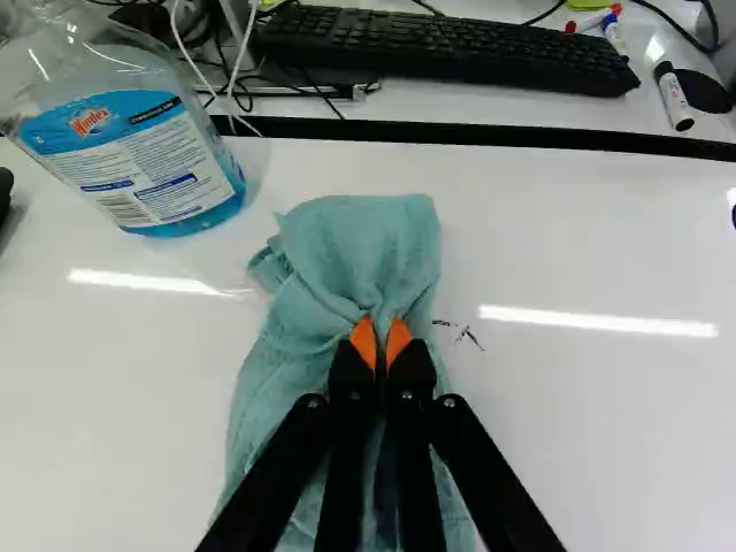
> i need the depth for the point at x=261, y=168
about 284 mm
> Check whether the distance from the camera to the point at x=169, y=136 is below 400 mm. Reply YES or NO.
YES
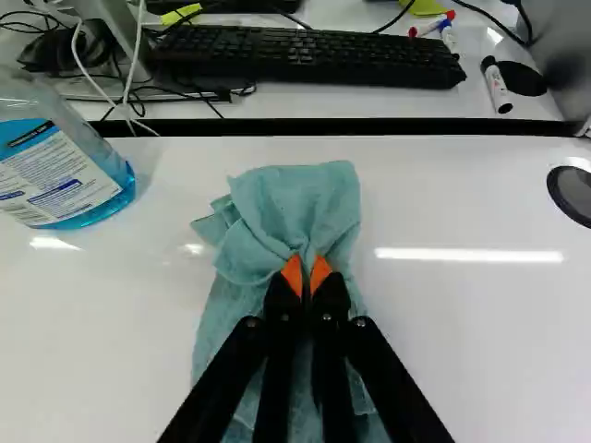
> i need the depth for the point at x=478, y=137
about 287 mm
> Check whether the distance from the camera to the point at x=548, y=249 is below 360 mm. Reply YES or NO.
YES
